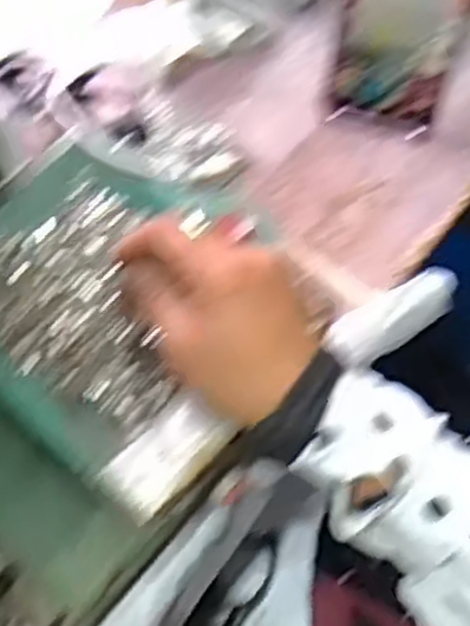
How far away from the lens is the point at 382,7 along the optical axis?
0.498 metres

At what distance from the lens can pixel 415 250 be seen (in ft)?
1.678

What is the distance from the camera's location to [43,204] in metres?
0.447

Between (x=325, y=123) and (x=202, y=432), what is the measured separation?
0.260 metres

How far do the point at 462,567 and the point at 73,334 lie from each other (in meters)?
0.213

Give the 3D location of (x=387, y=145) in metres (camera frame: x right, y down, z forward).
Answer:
(0.102, -0.112, 0.546)

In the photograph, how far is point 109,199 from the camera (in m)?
0.452

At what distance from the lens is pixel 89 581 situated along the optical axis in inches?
14.99

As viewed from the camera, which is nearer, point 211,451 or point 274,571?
point 211,451

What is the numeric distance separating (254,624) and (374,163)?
0.314 meters

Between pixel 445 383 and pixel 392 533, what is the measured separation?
0.760m

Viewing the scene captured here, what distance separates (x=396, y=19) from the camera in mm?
500

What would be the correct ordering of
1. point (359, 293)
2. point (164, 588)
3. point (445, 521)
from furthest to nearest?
point (359, 293)
point (164, 588)
point (445, 521)

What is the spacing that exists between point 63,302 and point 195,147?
6.02 inches

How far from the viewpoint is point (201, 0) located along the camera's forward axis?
595 millimetres

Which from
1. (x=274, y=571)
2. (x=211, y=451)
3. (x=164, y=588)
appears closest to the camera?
(x=211, y=451)

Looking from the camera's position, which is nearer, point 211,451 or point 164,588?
point 211,451

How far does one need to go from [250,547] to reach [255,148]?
275 mm

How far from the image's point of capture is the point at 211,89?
567 millimetres

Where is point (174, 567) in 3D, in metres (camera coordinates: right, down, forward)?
(-0.031, 0.130, 0.420)

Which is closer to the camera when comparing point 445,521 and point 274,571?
point 445,521

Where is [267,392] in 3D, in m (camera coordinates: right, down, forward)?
(0.014, 0.035, 0.358)

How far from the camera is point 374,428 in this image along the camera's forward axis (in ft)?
1.158
